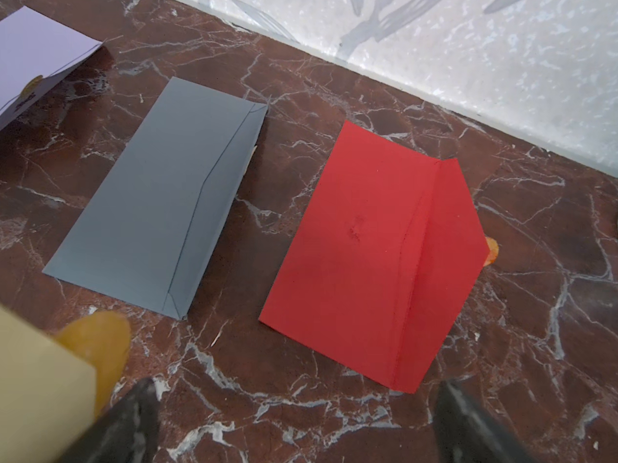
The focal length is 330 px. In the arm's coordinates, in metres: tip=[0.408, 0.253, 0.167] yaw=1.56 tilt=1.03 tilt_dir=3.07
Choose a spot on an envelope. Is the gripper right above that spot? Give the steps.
Envelope: pixel (136, 247)
Where the gripper would land: (271, 412)
Gap right in the picture: about -0.114 m
Gap up in the picture: about 0.106 m
Picture right, in the arm's axes = (cos(yaw), sin(yaw)) = (cos(1.56), sin(1.56)) = (0.011, 1.000)
Picture up, in the arm's axes = (-sin(yaw), cos(yaw)) = (-1.000, 0.011)
Move = gap right * picture right + gap up * picture up = -0.114 * (0.011, 1.000) + 0.106 * (-1.000, 0.011) = (-0.107, -0.113) m
Goal = tip + move = (0.408, 0.253) + (-0.107, -0.113) = (0.301, 0.140) m
Length of the move = sqrt((-0.107)^2 + (-0.113)^2) = 0.156 m
Lined up (within 0.02 m)? 0.156 >= 0.02, so no
